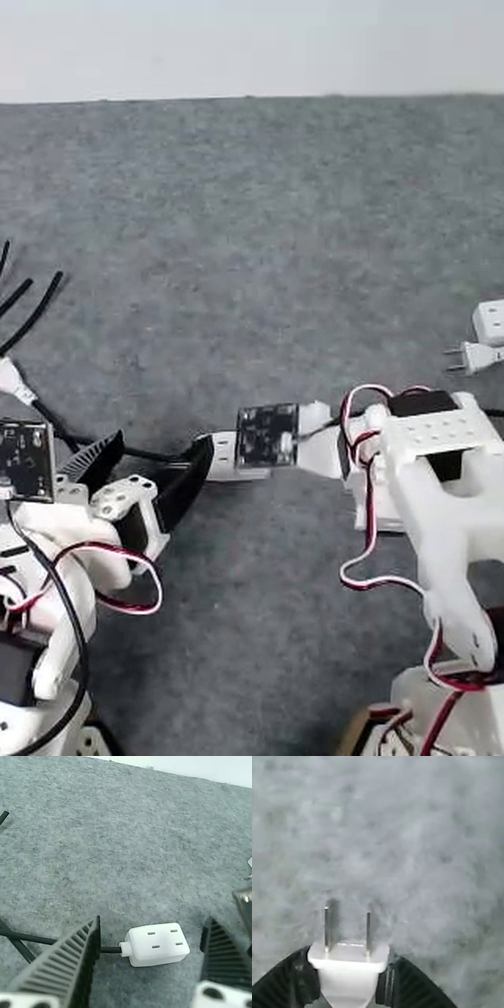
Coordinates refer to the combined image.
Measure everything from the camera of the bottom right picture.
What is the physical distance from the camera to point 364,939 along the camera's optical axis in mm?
116

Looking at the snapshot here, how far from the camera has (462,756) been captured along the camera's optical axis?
9.9 centimetres

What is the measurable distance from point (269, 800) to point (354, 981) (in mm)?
58

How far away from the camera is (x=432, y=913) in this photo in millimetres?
115

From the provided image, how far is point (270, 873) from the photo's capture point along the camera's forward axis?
0.348 feet

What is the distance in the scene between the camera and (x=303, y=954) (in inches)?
4.37

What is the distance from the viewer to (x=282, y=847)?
0.104m

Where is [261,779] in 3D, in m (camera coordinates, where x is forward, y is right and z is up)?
(0.097, -0.031, 0.027)

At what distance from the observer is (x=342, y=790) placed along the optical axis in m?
0.099

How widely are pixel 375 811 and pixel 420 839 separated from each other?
0.61 inches

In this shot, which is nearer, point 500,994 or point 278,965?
point 278,965

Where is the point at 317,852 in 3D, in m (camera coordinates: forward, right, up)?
(0.105, -0.018, 0.008)

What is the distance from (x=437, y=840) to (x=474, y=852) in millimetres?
12

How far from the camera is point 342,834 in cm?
10.3

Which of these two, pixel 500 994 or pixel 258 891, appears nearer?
pixel 258 891

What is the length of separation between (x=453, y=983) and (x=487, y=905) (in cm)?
3.1
